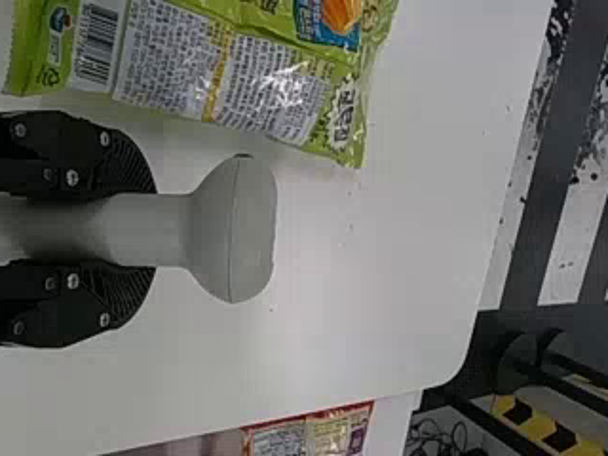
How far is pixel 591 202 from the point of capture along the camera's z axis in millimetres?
2175

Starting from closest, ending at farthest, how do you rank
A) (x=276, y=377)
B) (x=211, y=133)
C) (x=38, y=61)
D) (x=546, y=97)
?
(x=38, y=61), (x=211, y=133), (x=276, y=377), (x=546, y=97)

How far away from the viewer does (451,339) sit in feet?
1.583

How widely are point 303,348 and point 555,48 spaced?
6.261ft

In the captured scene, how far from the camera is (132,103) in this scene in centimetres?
22.5

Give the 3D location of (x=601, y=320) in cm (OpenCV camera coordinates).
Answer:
(179.5, 55.8, 257.0)

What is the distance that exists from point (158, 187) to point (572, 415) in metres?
2.404

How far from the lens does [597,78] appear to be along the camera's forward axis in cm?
194.2

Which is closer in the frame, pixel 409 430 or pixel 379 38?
pixel 379 38

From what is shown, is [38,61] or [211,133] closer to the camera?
[38,61]

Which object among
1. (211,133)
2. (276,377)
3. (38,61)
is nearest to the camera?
(38,61)

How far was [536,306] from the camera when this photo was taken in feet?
6.962

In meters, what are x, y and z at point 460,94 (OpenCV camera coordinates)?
(0.150, -0.129, 0.403)

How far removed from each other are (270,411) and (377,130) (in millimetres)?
263

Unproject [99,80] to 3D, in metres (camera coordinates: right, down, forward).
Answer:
(-0.107, -0.077, 0.209)

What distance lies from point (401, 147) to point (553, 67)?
1770 mm

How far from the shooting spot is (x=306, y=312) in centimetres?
36.0

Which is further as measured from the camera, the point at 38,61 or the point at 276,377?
the point at 276,377

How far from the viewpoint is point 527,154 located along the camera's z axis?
178.3cm

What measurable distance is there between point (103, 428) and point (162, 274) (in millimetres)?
118

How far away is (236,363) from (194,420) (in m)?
0.055

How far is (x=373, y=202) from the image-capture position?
372 mm

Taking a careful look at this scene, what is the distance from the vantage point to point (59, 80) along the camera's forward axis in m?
0.205
